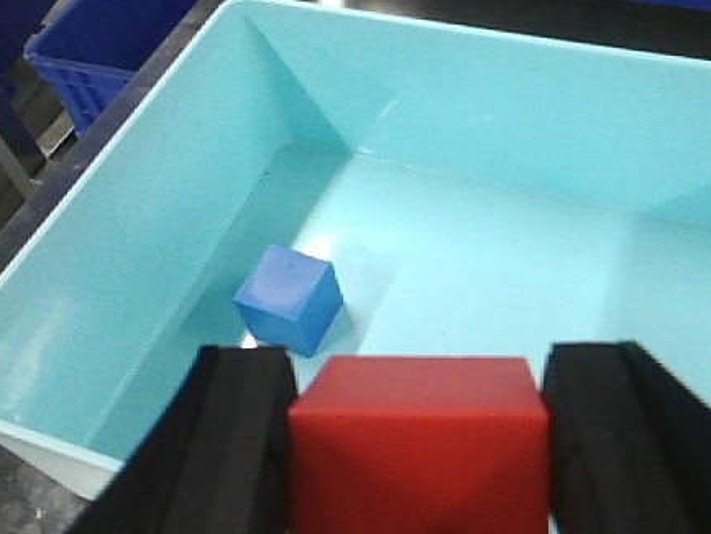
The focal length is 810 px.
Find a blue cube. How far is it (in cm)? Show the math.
Position in the image: (289, 299)
Edge pixels: (248, 276), (332, 322)
Span in the image = √((332 - 248)² + (322 - 276)²) = 96 px
Physical span ≈ 4.6 cm
Depth = focal length · physical span / span in the image = 810 · 4.6 / 96 = 38.8 cm
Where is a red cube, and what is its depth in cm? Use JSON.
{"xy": [419, 487], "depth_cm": 10.3}
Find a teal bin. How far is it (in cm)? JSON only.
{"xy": [102, 306], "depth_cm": 35.4}
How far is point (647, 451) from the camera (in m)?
0.085
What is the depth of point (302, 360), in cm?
38.2
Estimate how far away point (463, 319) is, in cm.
38.8
